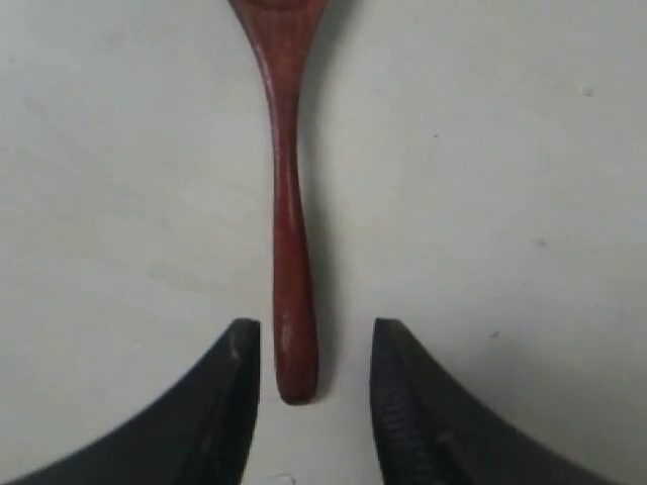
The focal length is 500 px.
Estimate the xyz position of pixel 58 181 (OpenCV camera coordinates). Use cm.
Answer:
(-8.0, -1.2, 15.3)

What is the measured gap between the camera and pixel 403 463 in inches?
3.47

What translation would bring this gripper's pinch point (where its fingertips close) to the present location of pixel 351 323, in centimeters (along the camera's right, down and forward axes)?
(1.1, 0.4, 5.6)

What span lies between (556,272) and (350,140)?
9.2cm

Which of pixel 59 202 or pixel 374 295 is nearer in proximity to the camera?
pixel 59 202

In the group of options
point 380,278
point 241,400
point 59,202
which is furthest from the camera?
point 380,278

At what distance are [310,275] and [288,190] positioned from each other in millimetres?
30

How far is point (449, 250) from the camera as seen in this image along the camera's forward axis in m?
0.178

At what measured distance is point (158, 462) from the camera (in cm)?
6.3

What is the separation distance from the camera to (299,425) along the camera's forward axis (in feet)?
0.588

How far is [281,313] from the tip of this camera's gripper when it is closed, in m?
0.042

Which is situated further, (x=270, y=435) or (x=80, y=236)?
(x=270, y=435)

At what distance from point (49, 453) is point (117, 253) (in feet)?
0.233

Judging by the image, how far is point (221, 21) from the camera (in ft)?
0.509

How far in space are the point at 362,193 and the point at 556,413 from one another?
117 mm

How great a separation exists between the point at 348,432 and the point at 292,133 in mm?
110

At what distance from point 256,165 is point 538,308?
0.384 ft

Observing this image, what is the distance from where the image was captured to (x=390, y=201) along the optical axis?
0.564 ft

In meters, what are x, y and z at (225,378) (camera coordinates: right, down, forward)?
(-0.017, 0.027, 0.087)

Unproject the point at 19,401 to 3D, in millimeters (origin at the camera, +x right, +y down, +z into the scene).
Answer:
(-97, 58, 161)

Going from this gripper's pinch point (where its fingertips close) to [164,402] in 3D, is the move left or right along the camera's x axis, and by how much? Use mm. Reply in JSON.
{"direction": "left", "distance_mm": 24}

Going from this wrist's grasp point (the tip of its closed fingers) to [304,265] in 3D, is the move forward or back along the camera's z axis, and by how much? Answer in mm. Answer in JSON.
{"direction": "forward", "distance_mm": 39}

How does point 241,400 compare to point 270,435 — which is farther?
point 270,435

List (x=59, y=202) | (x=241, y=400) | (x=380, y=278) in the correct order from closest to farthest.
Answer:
(x=241, y=400)
(x=59, y=202)
(x=380, y=278)

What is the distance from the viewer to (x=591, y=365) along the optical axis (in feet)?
0.639

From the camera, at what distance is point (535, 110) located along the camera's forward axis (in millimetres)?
176

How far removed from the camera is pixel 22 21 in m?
0.146
